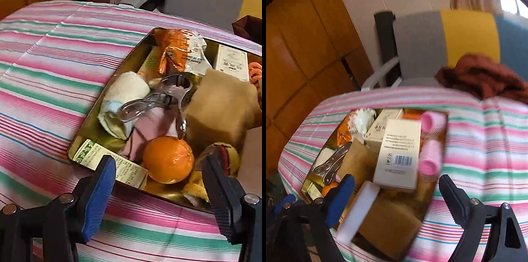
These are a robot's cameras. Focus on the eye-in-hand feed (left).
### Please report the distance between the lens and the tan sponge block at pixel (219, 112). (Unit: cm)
19.5 cm

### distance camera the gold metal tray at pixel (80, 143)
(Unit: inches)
7.3 in

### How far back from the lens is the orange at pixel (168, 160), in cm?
17.3 cm

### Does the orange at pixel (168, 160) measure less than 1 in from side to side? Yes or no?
no

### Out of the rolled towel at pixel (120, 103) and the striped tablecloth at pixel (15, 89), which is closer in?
the rolled towel

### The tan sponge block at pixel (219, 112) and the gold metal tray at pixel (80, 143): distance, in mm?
140 mm

